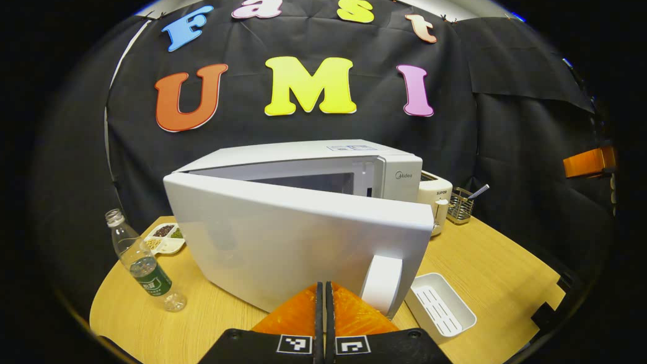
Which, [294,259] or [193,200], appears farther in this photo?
[193,200]

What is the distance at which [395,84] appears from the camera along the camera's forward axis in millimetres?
712

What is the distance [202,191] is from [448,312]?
1.304 ft

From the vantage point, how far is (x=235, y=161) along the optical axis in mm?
269

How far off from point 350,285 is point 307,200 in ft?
0.297

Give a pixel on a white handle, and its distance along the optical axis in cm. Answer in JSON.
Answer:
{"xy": [380, 284], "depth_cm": 10.4}

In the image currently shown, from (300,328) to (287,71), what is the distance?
0.807 metres

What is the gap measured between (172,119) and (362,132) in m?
0.741

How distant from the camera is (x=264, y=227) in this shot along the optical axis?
0.504ft

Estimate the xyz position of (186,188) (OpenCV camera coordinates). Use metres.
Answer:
(-0.155, 0.005, 0.185)

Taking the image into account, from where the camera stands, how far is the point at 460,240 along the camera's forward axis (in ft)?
1.355

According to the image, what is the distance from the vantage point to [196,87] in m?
0.541

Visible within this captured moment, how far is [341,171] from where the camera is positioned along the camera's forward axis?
0.981 feet

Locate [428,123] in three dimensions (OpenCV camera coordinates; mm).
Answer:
(471, -314, 774)

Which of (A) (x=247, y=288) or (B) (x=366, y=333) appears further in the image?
(A) (x=247, y=288)

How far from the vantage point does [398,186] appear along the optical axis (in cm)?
29.6

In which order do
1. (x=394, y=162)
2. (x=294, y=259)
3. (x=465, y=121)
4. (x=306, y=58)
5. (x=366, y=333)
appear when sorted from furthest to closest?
(x=465, y=121), (x=306, y=58), (x=394, y=162), (x=294, y=259), (x=366, y=333)

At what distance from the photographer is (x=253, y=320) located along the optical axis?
224 millimetres
